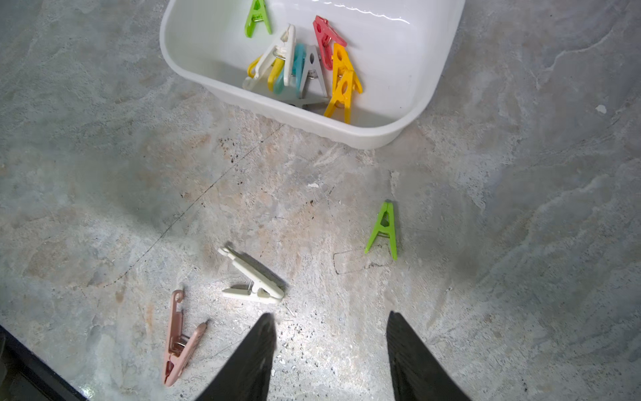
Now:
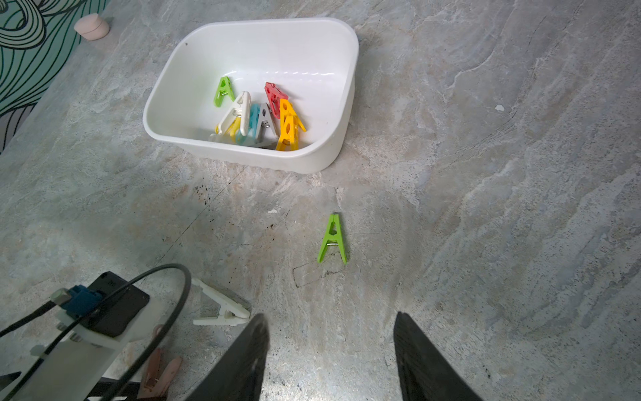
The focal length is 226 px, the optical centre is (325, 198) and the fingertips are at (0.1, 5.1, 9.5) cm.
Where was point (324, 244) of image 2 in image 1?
[374, 235]
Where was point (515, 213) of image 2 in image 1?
[589, 236]
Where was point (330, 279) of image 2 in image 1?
[374, 272]
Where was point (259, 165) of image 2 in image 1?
[301, 127]
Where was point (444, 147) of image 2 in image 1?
[525, 145]
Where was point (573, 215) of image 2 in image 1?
out of view
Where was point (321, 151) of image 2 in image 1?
[390, 134]
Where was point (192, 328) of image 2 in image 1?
[219, 297]
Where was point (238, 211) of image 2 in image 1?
[272, 178]
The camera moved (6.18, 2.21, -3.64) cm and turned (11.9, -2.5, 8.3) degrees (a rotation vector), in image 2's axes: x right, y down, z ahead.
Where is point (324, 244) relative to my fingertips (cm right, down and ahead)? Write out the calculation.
Same point in image 1: (374, 235)
Lens distortion: small
With the camera's turn undone = (374, 235) rotated by (-11.9, 2.5, -8.3) degrees = (396, 277)
Shift in x = 396 - 324 = 72 px
Pixels from centre = 396 - 325 = 71 px
Depth = (focal length · move right - pixels from centre · move ahead) / shift = (226 · 6.18 - 71 · (-3.64)) / 72 = (1396.68 - (-258.44)) / 72 = 1655.12 / 72 = 23.0 cm
Right of the camera ≈ -0.1 cm
Down from the camera ≈ 4.4 cm
Offset = (right, down, depth) - fingertips = (-0.1, 4.4, 23.0) - (0.1, 5.1, 9.5) = (-0.2, -0.7, 13.5) cm
Would the fingertips close on that exact spot? no
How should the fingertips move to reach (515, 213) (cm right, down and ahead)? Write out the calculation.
Same point in image 1: (589, 236)
Lens distortion: small
With the camera's turn undone = (589, 236) rotated by (-11.9, 2.5, -8.3) degrees = (632, 246)
Shift in x = 632 - 515 = 117 px
Pixels from centre = 632 - 325 = 307 px
Depth = (focal length · move right - pixels from centre · move ahead) / shift = (226 · 6.18 - 307 · (-3.64)) / 117 = (1396.68 - (-1117.48)) / 117 = 2514.16 / 117 = 21.5 cm
Right of the camera = (x - centre x) · depth / focal length = (515 - 325) · 21.5 / 226 = 18.1 cm
Down from the camera = (y - centre y) · depth / focal length = (213 - 198) · 21.5 / 226 = 1.4 cm
Offset = (right, down, depth) - fingertips = (18.1, 1.4, 21.5) - (0.1, 5.1, 9.5) = (18.0, -3.7, 12.0) cm
Would the fingertips close on that exact spot? no
